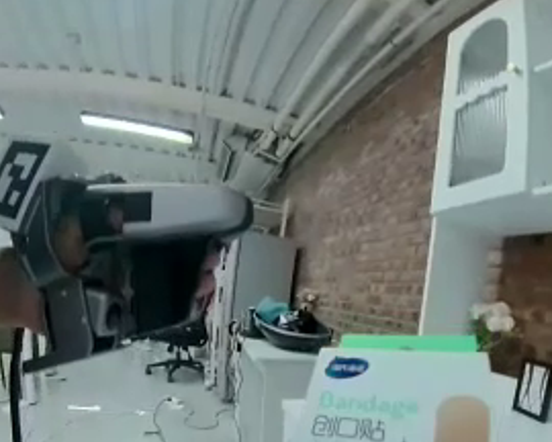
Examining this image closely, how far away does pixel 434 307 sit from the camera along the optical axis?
734mm

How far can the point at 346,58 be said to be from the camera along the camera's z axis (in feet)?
6.855

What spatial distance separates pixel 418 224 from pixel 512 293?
0.641 metres

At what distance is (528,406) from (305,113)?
2.709 m

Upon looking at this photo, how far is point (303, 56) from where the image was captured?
8.927 feet

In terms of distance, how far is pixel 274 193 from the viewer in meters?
4.817

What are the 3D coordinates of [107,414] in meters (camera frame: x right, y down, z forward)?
(-1.355, 1.278, 2.045)

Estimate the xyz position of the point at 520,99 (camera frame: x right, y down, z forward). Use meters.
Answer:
(0.506, -0.319, 0.579)

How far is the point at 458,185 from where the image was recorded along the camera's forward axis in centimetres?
71.8

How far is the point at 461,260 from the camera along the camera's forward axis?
78.3cm

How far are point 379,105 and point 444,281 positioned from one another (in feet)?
5.476

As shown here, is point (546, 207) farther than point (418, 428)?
Yes

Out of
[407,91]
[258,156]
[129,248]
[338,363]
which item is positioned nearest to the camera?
[338,363]

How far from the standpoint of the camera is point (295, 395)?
1.167 meters

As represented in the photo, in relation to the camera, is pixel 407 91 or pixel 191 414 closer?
pixel 407 91

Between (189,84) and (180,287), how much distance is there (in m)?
3.624

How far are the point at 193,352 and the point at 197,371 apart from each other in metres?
0.278

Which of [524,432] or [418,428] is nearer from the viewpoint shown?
[418,428]

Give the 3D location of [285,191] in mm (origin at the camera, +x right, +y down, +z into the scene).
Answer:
(110, -374, 4162)

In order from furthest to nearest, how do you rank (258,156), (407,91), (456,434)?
(258,156) > (407,91) > (456,434)

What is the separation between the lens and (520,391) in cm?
53.1

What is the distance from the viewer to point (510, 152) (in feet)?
1.866

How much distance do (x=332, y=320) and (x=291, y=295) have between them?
888 millimetres
